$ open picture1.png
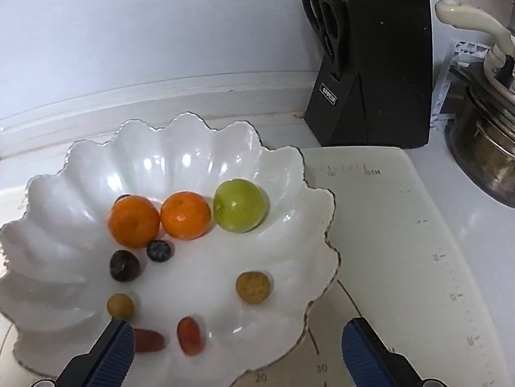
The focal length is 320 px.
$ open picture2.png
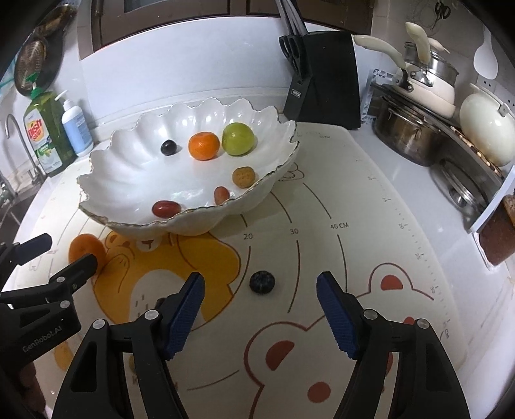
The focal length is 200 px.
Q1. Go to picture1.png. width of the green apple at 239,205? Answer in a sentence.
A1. It's about 5.0 cm across.

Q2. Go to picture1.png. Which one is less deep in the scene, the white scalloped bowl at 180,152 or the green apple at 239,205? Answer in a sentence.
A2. The green apple is closer to the camera.

